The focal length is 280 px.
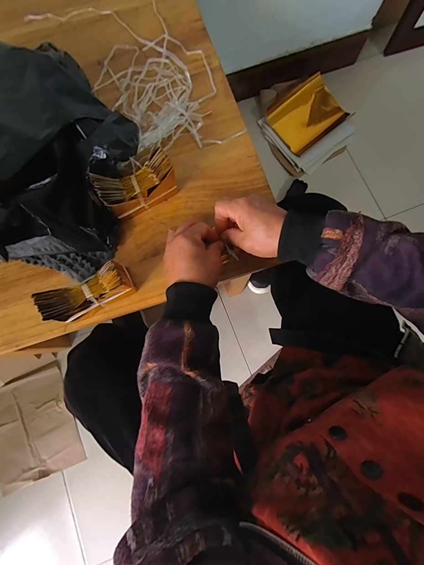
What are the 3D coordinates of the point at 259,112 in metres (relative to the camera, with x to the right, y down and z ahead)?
(0.167, -0.603, 0.982)

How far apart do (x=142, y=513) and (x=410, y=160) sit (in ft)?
4.496

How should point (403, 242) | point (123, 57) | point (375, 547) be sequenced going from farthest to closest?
point (123, 57)
point (403, 242)
point (375, 547)

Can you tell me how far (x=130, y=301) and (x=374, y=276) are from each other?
12.18 inches

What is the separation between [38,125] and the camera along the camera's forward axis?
363 millimetres

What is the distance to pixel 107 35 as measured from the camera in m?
0.490

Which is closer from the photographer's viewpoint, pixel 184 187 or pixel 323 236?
pixel 323 236

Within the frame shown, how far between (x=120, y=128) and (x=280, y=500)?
43.2 cm

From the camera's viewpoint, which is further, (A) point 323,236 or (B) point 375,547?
(A) point 323,236

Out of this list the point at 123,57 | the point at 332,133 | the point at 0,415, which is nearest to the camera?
the point at 123,57

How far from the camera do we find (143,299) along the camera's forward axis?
1.313ft

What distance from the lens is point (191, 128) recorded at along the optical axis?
1.461 ft

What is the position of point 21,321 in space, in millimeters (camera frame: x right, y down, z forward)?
(-272, 56, 395)

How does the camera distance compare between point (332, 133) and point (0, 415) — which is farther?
point (332, 133)

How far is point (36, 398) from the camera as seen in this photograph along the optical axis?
2.664 ft

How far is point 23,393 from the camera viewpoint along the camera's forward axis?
2.626ft

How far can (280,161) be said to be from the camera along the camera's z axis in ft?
3.094

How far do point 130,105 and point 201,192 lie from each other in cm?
19.2

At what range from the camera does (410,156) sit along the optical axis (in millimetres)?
1079

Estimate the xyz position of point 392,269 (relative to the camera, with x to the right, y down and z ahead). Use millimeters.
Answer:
(182, -13, 279)

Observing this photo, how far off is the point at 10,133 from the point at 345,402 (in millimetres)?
510

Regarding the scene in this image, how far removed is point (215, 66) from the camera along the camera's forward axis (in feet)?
1.553

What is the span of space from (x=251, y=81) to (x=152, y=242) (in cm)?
88.5
